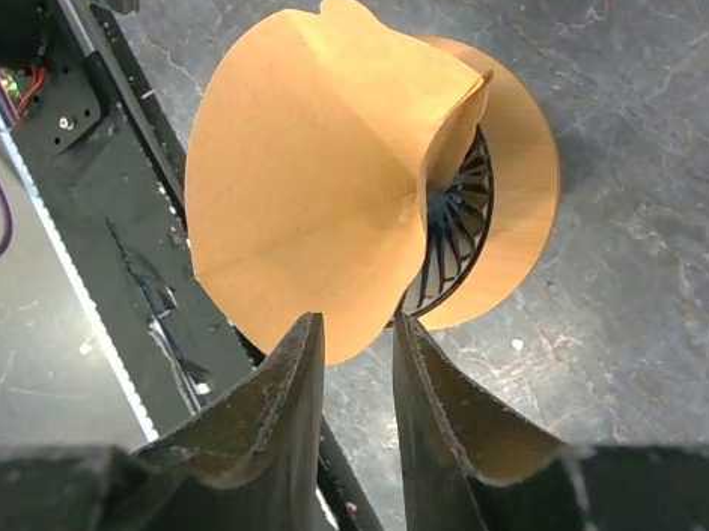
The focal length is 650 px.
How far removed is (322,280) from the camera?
0.198 metres

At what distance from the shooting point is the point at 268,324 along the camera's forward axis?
214mm

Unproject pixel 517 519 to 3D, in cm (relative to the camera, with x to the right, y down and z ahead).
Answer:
(1.1, 1.7, 4.3)

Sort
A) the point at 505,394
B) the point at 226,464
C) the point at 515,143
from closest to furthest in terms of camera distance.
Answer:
the point at 226,464 → the point at 515,143 → the point at 505,394

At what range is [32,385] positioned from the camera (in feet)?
1.913

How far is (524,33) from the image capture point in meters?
0.371

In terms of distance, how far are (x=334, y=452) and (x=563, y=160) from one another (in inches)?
10.06

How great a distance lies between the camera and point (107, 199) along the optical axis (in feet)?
1.698

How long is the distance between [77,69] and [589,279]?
40.8cm

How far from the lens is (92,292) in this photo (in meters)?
0.537

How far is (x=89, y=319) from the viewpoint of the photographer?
54.3cm

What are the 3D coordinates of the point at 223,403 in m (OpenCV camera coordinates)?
(-0.019, 0.020, 0.096)

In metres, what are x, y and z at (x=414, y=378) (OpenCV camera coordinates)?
(0.010, 0.019, 0.111)

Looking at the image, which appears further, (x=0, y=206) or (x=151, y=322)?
(x=0, y=206)

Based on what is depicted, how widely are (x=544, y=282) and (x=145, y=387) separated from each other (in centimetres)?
32.6

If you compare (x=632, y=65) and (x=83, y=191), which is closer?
(x=632, y=65)

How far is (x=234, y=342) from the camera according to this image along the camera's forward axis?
1.594 ft

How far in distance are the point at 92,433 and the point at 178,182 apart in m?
0.235

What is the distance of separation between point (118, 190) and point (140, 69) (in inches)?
3.73

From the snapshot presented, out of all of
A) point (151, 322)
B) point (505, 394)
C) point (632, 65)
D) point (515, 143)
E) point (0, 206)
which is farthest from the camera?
point (0, 206)

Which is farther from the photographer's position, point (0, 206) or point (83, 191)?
point (0, 206)

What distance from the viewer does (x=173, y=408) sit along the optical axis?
0.516 metres

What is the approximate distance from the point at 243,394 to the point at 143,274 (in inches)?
17.29
